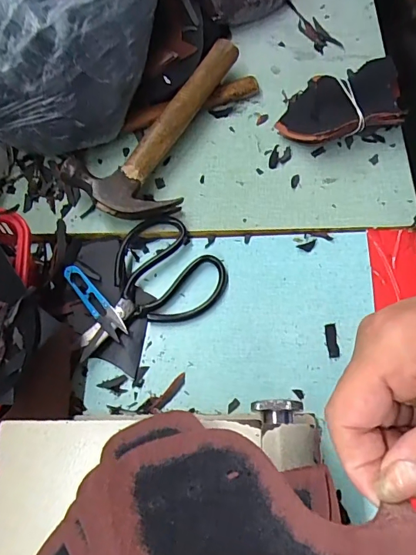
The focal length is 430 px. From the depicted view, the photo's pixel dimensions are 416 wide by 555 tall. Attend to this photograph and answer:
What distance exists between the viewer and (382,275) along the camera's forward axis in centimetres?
45.9

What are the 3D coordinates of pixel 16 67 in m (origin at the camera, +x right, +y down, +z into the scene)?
(-0.181, -0.198, 0.411)

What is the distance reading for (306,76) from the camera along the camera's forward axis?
21.42 inches

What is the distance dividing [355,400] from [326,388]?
27.2 cm

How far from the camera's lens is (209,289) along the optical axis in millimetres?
465

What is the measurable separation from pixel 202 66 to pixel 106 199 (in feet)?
0.66

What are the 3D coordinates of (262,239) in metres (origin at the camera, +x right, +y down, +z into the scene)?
(0.061, -0.042, 0.485)

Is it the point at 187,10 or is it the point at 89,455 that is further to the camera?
the point at 187,10

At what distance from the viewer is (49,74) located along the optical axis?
1.393 ft

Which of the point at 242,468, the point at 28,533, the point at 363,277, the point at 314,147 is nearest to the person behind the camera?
the point at 242,468

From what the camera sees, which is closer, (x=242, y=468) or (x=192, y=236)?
(x=242, y=468)

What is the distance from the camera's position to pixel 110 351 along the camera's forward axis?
451 mm

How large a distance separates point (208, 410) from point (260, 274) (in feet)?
0.50

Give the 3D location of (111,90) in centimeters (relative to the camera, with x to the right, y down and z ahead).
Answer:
(-10.2, -19.9, 46.3)

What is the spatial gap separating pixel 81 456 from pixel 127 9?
41.0 cm

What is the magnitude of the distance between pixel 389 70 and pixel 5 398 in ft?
1.77

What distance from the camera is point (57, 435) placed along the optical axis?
291mm

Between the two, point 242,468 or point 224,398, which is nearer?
point 242,468

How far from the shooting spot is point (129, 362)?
1.466 feet

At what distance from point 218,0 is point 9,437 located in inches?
20.90

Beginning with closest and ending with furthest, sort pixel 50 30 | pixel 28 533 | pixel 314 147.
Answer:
1. pixel 28 533
2. pixel 50 30
3. pixel 314 147

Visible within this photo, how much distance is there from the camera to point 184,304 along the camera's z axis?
463mm

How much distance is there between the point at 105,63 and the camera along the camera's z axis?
1.463 ft
